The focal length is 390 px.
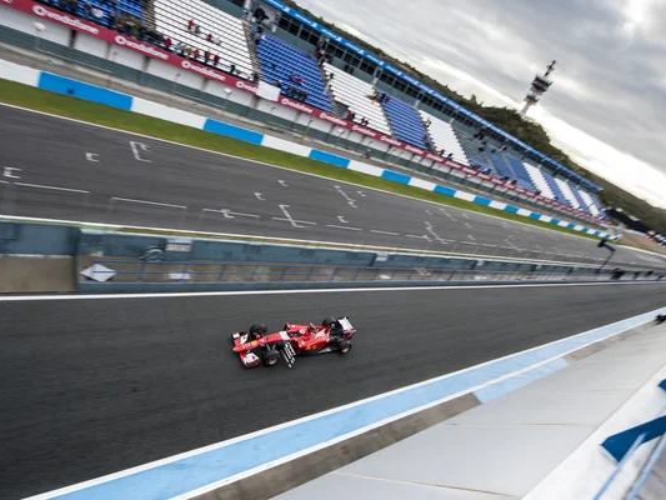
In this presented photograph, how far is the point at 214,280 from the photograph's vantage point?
511 inches

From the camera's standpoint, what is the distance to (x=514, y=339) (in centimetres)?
1803

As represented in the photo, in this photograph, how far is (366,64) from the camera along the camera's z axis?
153 ft

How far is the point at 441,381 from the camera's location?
42.7 feet

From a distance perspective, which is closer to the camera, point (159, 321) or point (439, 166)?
point (159, 321)

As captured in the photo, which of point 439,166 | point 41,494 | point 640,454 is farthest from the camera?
point 439,166

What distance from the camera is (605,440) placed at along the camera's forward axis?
4110 millimetres

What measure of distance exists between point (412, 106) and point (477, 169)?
12.1 metres

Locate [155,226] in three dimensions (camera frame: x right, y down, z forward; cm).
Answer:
(-669, -87, 1502)

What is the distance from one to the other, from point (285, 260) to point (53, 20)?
21586mm

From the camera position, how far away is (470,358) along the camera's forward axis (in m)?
15.1

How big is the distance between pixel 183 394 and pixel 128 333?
2245 mm

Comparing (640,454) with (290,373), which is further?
(290,373)

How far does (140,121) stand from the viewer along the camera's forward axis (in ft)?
74.9

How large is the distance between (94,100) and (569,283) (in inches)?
1410

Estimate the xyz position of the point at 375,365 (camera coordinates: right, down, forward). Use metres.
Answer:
(1.36, 3.68, 12.50)

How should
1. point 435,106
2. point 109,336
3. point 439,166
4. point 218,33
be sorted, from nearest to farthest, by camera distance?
point 109,336 → point 218,33 → point 439,166 → point 435,106

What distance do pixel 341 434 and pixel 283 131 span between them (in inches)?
1113

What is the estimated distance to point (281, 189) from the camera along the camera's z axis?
23.3 m

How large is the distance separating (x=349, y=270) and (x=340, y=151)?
22.7 meters

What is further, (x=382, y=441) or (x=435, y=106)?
(x=435, y=106)

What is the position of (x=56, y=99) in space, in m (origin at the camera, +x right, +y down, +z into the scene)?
(-14.28, -7.80, 20.67)
